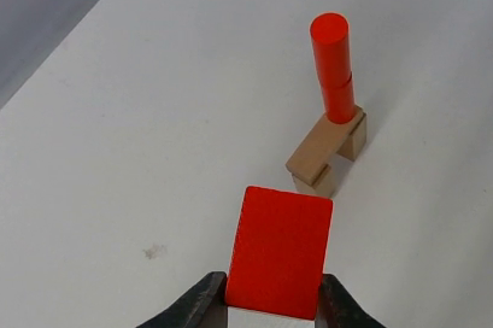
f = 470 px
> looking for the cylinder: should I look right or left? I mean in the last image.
right
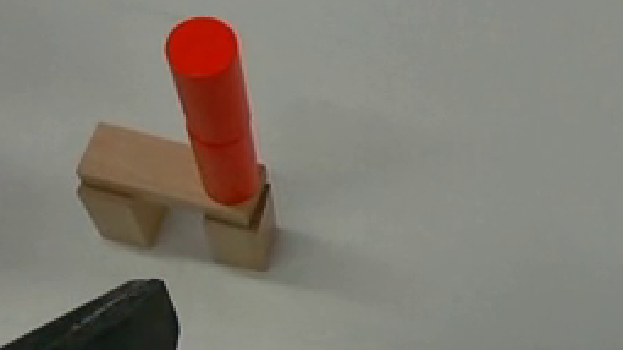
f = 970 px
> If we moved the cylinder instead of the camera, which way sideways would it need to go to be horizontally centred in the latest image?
right
